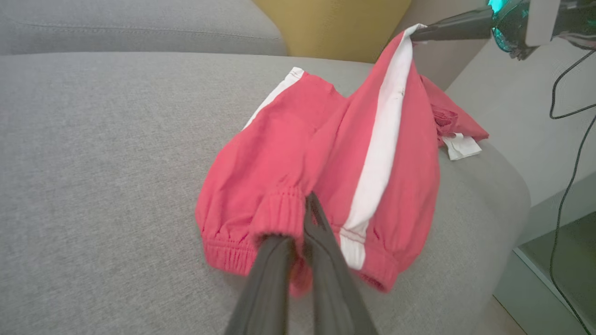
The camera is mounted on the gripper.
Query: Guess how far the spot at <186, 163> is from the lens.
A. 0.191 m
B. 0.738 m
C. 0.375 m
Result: A
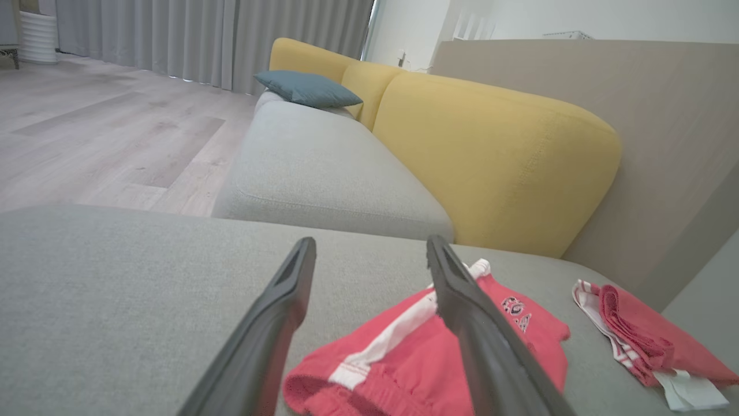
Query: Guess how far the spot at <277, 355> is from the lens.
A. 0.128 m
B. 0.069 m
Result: B
